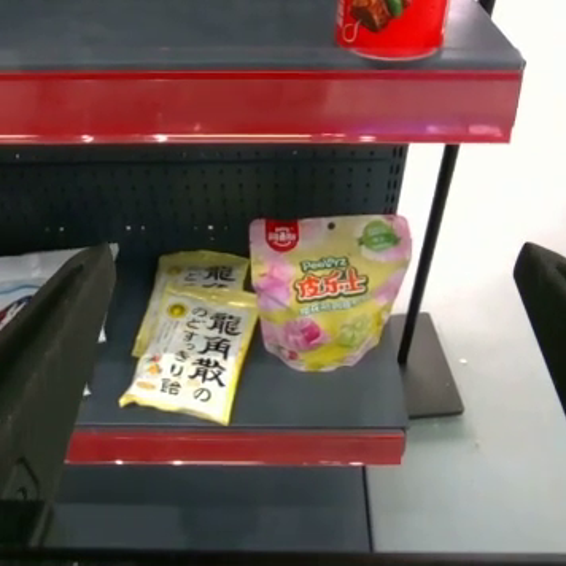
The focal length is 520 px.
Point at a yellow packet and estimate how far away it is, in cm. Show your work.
Location: (197, 336)
Edge pixels: (152, 340), (241, 364)
Apparent size = √((241 - 152)² + (364 - 340)²) = 92 px
Physical size ≈ 11.8 cm
Depth = focal length · physical size / apparent size = 520 · 11.8 / 92 = 66.7 cm
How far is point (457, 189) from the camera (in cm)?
171.3
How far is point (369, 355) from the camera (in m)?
0.68
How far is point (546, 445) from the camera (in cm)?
112.5
